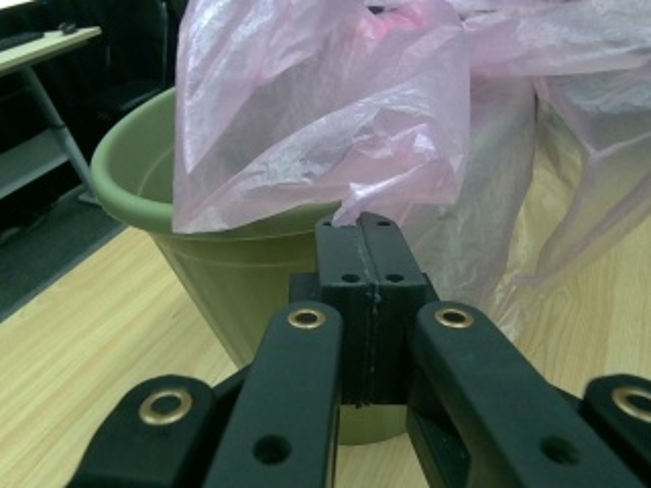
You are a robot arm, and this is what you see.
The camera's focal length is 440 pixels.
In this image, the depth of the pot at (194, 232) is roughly 13 centimetres.
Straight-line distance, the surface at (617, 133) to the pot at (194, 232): 14 centimetres.
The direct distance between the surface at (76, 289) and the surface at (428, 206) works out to 45 centimetres.
